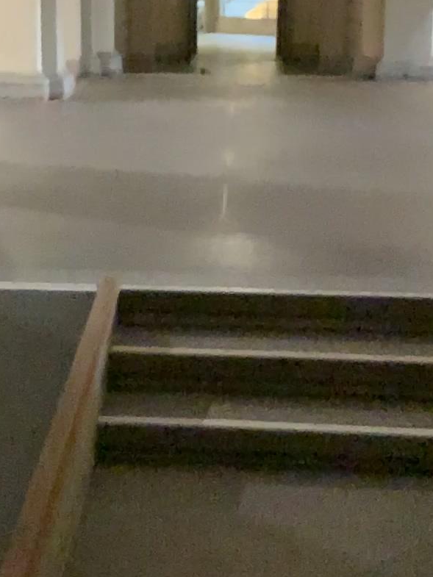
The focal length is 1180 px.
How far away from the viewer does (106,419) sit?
4111mm

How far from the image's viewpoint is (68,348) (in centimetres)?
392

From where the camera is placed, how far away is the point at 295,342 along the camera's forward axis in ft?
14.4

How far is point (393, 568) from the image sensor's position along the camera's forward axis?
3.32 metres

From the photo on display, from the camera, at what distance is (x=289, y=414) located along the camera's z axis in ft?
13.5

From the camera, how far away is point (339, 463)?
12.9 feet
